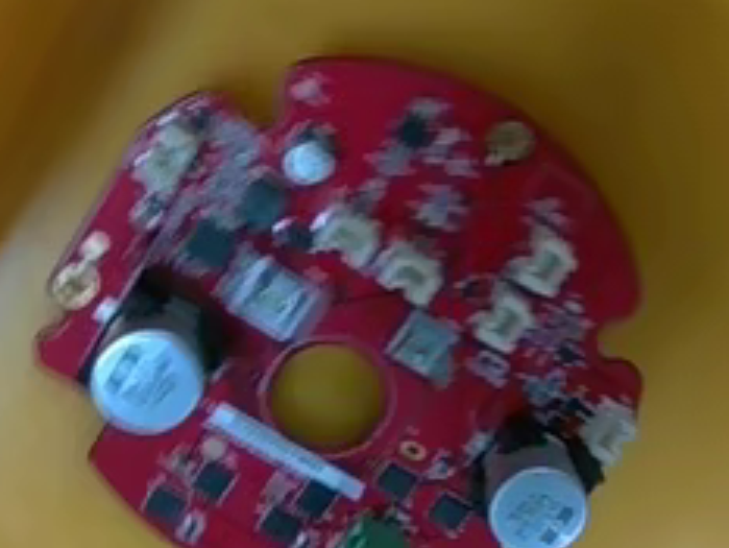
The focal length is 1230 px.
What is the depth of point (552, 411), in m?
0.200
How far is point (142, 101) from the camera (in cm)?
18.4
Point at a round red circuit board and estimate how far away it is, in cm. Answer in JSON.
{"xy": [342, 352], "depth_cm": 19.5}
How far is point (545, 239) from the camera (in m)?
0.184
